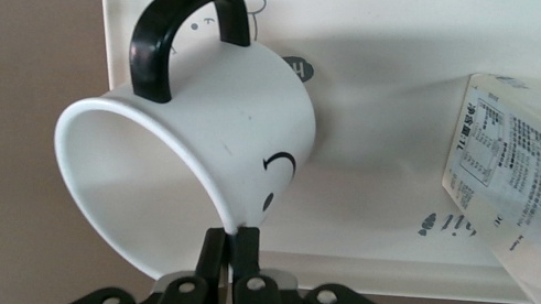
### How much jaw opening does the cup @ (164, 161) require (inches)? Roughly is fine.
3 inches

